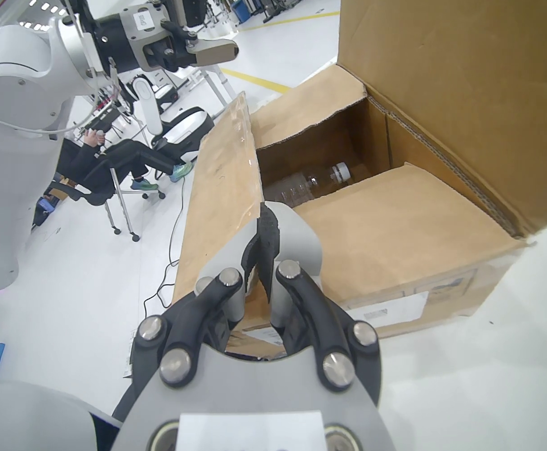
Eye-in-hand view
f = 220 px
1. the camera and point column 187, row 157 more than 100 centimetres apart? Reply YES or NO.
YES.
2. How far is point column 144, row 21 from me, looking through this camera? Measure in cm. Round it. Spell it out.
Twenty-one centimetres.
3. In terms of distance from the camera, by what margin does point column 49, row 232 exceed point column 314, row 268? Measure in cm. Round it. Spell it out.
Three hundred eighteen centimetres.
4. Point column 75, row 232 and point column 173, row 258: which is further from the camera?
Point column 75, row 232.
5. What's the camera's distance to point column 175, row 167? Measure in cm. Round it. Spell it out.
Two hundred ten centimetres.
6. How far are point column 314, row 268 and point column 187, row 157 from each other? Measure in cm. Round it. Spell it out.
Two hundred thirty-five centimetres.
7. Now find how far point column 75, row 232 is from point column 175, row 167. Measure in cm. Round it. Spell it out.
One hundred ninety-two centimetres.
